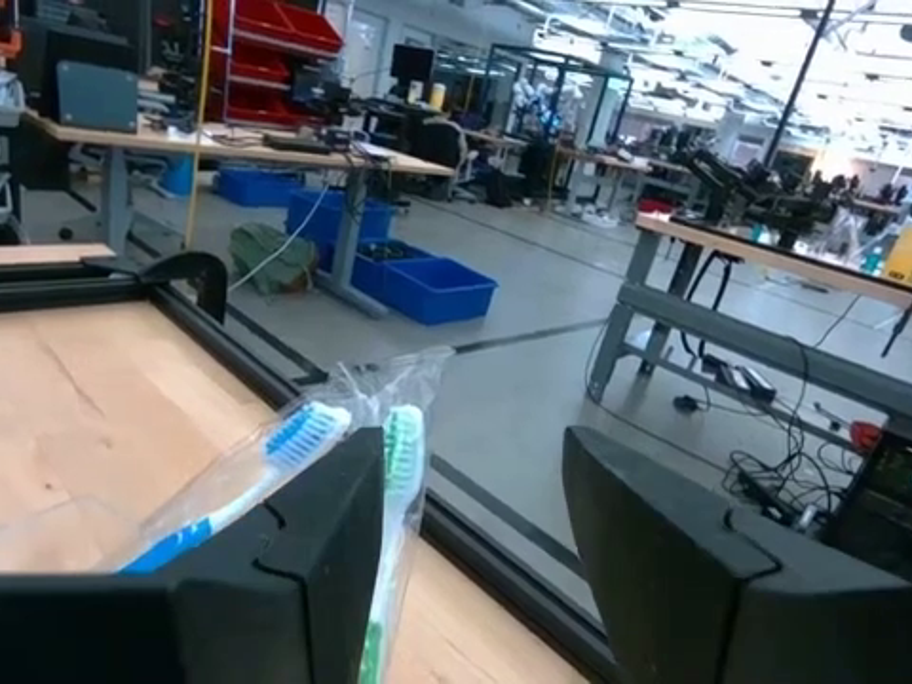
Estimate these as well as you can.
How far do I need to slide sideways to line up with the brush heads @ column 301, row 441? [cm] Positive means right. -4.8
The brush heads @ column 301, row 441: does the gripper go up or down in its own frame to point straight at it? down
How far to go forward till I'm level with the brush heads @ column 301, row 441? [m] 0.085
